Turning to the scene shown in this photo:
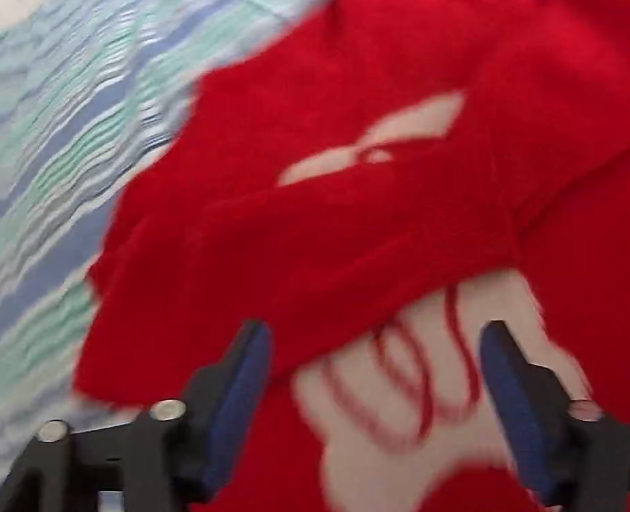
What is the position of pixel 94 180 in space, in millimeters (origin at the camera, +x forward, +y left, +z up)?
(343, 205, 63)

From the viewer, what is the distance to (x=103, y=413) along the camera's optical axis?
23.3 cm

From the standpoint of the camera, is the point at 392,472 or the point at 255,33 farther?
the point at 255,33

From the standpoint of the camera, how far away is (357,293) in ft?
0.565

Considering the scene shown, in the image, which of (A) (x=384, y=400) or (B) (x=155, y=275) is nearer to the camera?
(A) (x=384, y=400)

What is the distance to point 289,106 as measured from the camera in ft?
0.801

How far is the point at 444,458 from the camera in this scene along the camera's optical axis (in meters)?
0.132

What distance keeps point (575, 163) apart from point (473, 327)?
0.080 meters

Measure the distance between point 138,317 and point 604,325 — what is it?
231 millimetres

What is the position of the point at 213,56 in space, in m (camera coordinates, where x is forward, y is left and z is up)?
(0.315, 0.090, 0.164)

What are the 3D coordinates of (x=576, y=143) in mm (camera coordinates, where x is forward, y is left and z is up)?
(145, -108, 46)

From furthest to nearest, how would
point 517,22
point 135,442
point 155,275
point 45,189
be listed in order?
point 45,189
point 155,275
point 517,22
point 135,442

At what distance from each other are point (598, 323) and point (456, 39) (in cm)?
16.3

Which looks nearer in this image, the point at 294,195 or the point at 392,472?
the point at 392,472

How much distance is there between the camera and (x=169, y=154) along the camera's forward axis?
11.29 inches

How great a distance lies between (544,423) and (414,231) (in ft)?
0.363

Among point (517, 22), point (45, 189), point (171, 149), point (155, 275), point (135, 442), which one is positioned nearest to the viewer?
point (135, 442)

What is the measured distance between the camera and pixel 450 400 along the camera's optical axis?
0.139m

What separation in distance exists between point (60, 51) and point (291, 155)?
77.3 cm

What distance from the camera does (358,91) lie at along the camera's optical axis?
0.716 feet

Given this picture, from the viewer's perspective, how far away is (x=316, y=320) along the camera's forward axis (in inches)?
6.95

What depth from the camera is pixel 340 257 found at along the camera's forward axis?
184 millimetres

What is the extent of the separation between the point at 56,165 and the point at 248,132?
306mm
